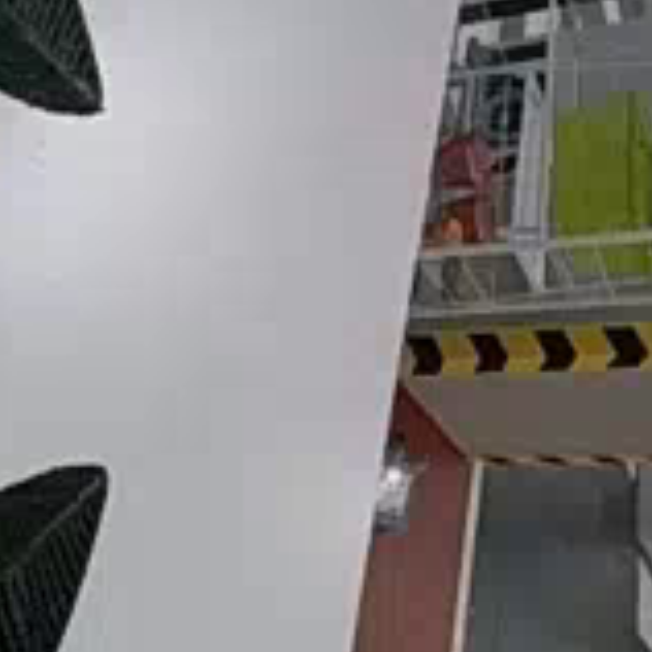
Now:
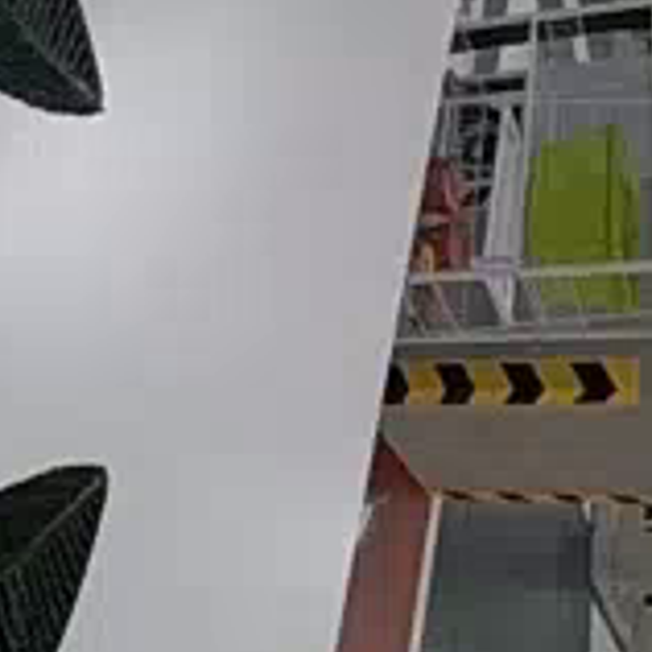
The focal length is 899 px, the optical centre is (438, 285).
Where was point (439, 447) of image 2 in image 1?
[476, 414]
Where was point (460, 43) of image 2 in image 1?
[479, 15]
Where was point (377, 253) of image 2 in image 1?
[382, 250]
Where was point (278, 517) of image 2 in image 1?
[291, 507]
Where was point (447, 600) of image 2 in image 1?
[492, 562]
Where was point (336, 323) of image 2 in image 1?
[342, 321]
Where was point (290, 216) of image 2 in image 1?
[292, 225]
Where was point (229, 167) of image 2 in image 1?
[228, 186]
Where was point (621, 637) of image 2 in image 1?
out of view
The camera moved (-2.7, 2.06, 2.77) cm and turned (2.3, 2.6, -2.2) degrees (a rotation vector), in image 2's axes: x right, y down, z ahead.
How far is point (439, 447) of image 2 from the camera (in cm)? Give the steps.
In image 1: (476, 414)
Lens distortion: small
Corrected for the turn = (476, 414) rotated by (-2.3, -2.6, 2.2) degrees = (430, 452)
Disparity in x = 430 - 439 = -9 px, too small to triangulate
Depth by eye ≈ 280.6 cm
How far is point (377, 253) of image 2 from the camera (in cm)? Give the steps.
In image 1: (382, 250)
Lens distortion: small
Corrected for the turn = (382, 250) rotated by (-2.3, -2.6, 2.2) degrees = (342, 283)
Disparity in x = 342 - 377 = -35 px
Pixels from centre = 342 - 438 = -96 px
Depth = (focal length × move right - pixels from centre × move ahead) / disparity = (899 × (-2.7) - (-96) × 2.77) / (-35) = (-2427.3 - (-265.92)) / (-35) = -2161.38 / (-35) = 61.8 cm
